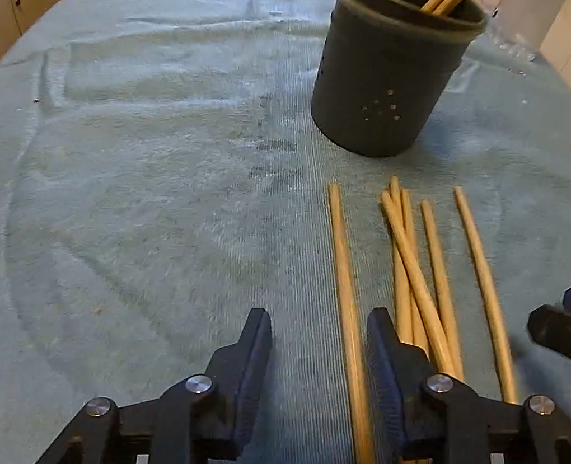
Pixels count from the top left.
**Question:** quick q: the spot at pixel 487,191 farther from cam than the spot at pixel 120,348? Reply YES or NO.
**Answer:** YES

**Question:** quick q: the spot at pixel 556,209 farther from cam than the spot at pixel 335,365? Reply YES or NO.
**Answer:** YES

**Question:** quick q: the spot at pixel 464,387 farther from cam than the spot at pixel 564,143? Reply YES or NO.
**Answer:** NO

**Question:** What's the as-the-crow-flies distance from the spot at pixel 335,365 to the spot at pixel 556,209?
**Answer:** 20.4 cm

